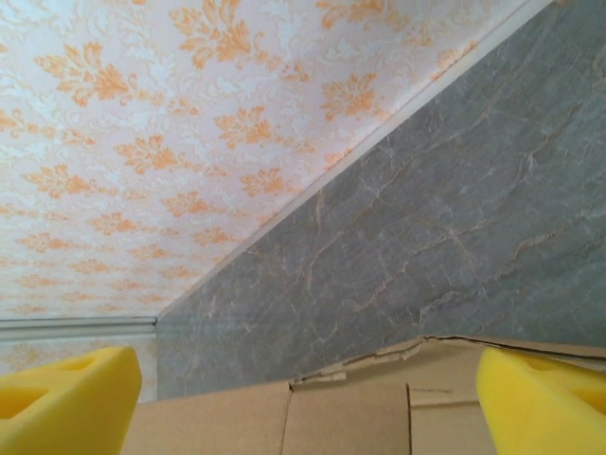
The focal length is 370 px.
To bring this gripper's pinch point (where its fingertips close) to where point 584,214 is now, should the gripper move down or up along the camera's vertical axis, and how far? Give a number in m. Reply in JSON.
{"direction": "up", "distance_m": 0.041}

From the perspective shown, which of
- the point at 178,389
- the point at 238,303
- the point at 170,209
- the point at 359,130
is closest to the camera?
the point at 359,130

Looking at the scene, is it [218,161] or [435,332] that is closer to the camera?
[435,332]

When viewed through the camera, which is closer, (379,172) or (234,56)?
(234,56)

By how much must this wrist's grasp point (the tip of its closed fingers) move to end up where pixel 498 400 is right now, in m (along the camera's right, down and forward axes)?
(0.044, 0.005, -0.009)

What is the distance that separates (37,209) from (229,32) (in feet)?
0.96

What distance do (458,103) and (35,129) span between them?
1.071 feet

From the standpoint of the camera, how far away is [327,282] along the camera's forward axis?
364 mm

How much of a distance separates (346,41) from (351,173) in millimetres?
124

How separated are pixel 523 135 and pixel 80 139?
33.4cm

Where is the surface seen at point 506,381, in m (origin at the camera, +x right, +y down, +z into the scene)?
(0.044, 0.035, 0.081)

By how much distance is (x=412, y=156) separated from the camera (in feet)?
0.99

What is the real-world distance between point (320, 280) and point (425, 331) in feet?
0.41

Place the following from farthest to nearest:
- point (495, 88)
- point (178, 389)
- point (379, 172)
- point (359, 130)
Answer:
point (178, 389) → point (359, 130) → point (379, 172) → point (495, 88)

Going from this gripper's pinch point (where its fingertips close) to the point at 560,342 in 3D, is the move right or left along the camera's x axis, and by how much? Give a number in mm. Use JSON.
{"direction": "right", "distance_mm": 141}

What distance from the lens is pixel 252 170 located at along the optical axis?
0.39m

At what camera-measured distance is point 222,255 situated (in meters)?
0.57

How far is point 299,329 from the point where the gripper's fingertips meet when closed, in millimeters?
305

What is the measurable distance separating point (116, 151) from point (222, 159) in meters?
0.09

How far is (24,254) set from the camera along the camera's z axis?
18.24 inches

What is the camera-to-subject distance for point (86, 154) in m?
0.32

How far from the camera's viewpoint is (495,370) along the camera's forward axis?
0.281 feet

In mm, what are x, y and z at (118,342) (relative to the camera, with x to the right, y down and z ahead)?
(-393, 247, 768)

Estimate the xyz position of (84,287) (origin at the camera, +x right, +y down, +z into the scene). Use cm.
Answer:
(-36.1, 10.3, 59.6)

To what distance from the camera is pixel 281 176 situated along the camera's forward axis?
407mm

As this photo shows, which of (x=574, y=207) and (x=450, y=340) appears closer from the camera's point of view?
(x=574, y=207)

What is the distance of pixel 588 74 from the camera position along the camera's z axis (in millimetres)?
210
